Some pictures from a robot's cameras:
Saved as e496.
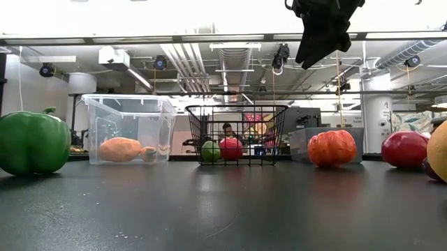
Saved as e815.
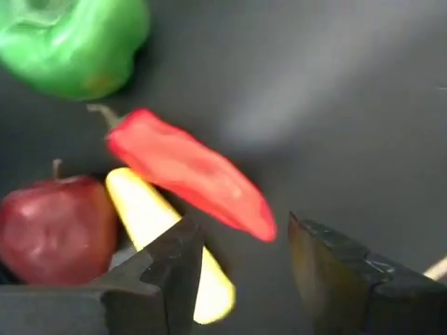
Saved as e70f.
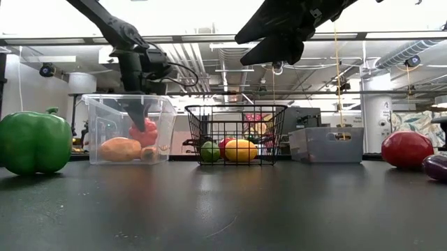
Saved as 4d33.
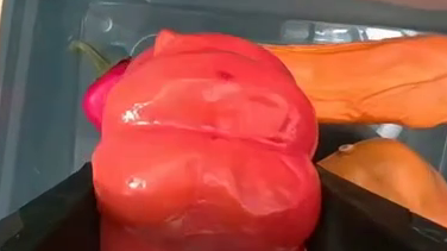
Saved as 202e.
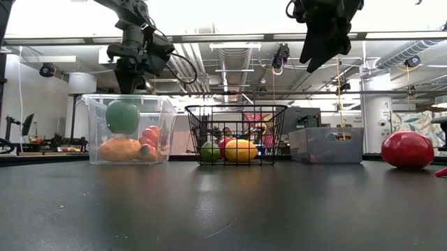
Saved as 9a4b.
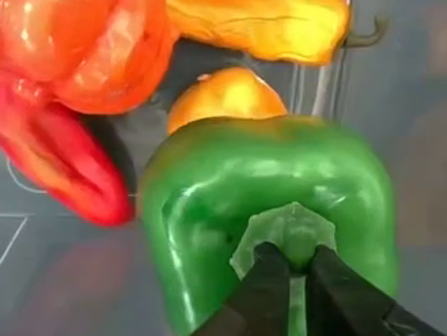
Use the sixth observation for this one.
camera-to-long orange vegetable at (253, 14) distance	0.202 m
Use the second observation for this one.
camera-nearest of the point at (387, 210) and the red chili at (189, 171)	The red chili at (189, 171)
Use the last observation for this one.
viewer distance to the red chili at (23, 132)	0.205 m
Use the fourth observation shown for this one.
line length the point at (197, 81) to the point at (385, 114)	0.096 m
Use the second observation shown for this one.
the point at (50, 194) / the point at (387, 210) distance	0.229 m
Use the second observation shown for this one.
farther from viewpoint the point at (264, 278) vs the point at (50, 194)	The point at (264, 278)
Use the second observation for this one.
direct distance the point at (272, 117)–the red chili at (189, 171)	0.072 m
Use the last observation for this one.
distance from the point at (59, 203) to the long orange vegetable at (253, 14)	0.148 m
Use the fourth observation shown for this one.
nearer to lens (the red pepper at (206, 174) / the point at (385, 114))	The red pepper at (206, 174)
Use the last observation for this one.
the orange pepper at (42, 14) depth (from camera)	0.148 m
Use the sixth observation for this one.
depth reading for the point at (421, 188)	0.266 m
